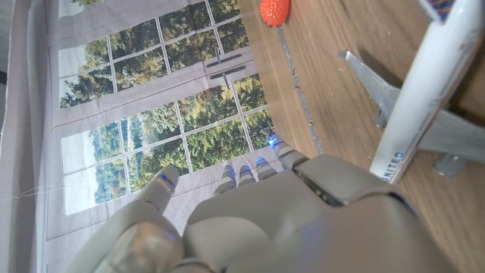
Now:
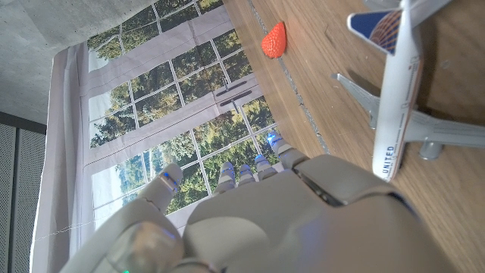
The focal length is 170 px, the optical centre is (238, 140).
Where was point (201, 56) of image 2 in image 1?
[194, 18]
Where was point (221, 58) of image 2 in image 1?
[216, 23]
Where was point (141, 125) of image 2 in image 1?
[120, 89]
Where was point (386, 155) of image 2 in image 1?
[391, 162]
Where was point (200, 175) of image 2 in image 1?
[182, 151]
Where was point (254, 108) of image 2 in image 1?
[246, 86]
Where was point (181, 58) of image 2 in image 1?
[170, 16]
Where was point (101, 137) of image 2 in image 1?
[72, 97]
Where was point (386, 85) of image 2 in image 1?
[416, 70]
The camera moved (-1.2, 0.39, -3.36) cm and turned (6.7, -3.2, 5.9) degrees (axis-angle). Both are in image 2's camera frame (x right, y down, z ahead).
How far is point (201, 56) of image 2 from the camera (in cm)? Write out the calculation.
In image 1: (194, 18)
Lens distortion: small, but non-square pixels can throw off triangulation
Depth by eye: about 71.7 cm
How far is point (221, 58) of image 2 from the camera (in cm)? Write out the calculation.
In image 1: (216, 23)
Lens distortion: small, but non-square pixels can throw off triangulation
Depth by eye: about 69.9 cm
